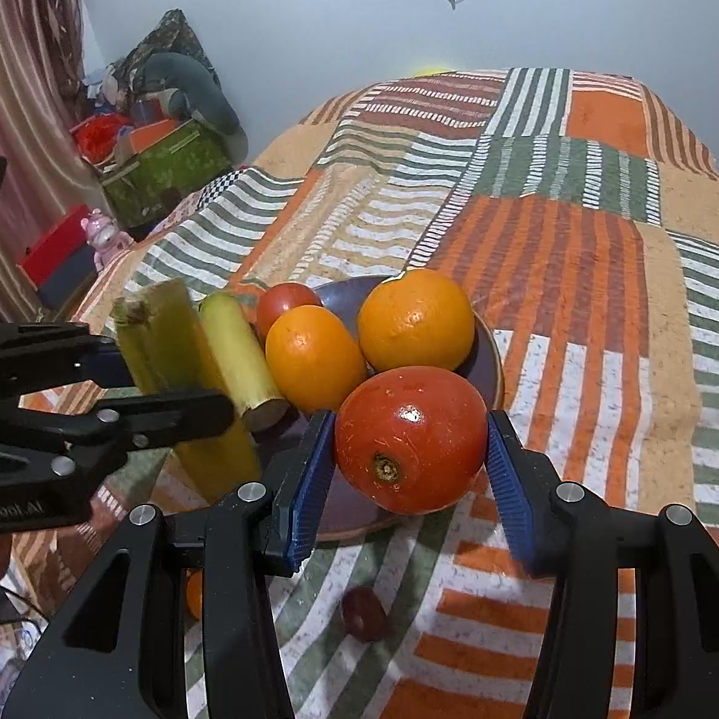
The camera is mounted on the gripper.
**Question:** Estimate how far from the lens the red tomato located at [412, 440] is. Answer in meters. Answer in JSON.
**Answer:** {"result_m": 0.09}

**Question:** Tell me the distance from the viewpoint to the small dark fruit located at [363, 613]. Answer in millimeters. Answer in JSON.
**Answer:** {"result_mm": 125}

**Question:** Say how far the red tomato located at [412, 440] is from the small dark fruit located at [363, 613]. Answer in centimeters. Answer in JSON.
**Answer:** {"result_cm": 10}

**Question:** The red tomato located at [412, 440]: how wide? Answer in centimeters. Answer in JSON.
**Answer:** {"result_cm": 4}

